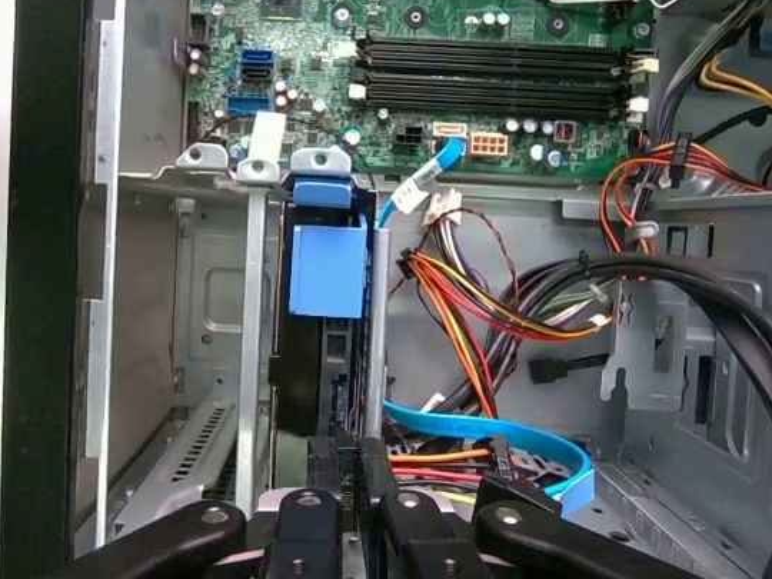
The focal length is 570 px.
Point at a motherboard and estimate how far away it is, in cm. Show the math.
Position in the image: (380, 17)
Edges: (191, 22), (651, 41)
Size in pixels = sqrt((651 - 191)^2 + (41 - 22)^2) = 460 px
Actual size: about 24.1 cm
Distance from the camera = focal length * actual size / size in pixels = 570 * 24.1 / 460 = 29.9 cm
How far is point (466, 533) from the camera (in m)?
0.101
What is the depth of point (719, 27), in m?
0.281
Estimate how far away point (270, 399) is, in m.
0.169
